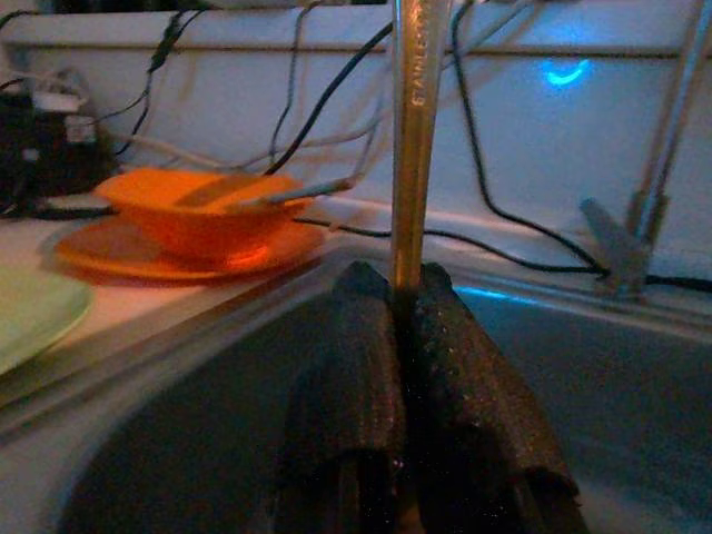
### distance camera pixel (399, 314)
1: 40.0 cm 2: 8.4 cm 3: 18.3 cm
2: 8.4 cm

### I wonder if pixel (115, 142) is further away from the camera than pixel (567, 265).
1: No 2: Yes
2: Yes

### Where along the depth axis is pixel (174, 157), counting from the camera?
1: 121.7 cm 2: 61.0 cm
2: 61.0 cm

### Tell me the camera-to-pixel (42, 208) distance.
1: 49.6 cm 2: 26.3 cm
1: 49.6 cm

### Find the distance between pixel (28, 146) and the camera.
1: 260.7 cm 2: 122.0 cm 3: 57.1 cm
3: 57.1 cm

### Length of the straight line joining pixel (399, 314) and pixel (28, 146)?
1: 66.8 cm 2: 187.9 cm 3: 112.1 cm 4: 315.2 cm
1: 66.8 cm

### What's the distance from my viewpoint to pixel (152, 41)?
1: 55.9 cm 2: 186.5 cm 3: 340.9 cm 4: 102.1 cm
1: 55.9 cm

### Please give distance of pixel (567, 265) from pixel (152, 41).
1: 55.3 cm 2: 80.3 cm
1: 55.3 cm

